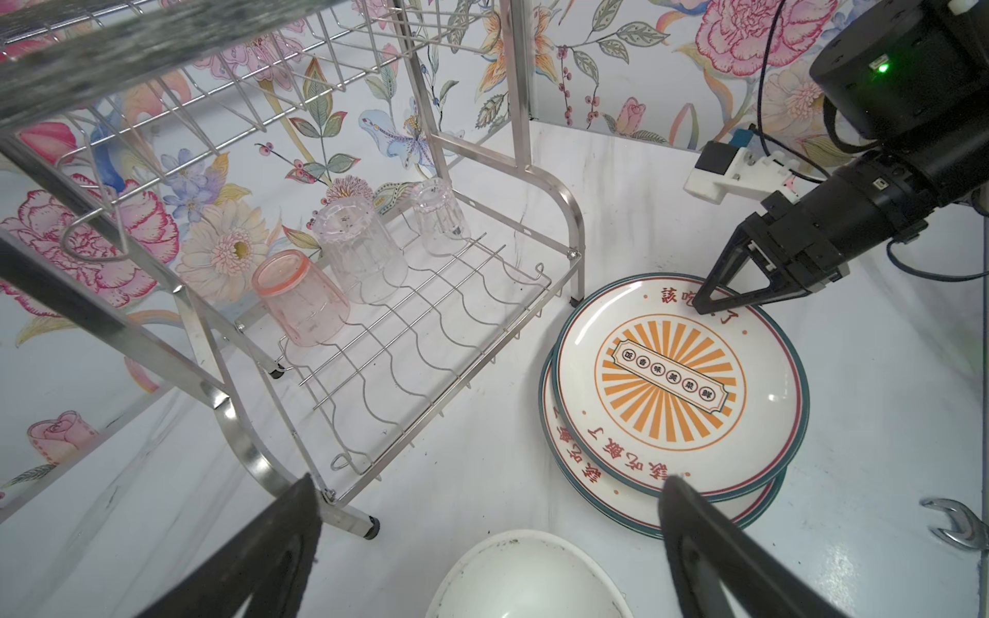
(1) Does the right side of the frame lie nearer to the pink tumbler than the left side does?
(A) yes
(B) no
Solution: (B) no
(2) Would a small leftward step of the gripper, as seen by the wrist camera, shrink its side-to-side gap to the pink tumbler?
(A) no
(B) yes
Solution: (B) yes
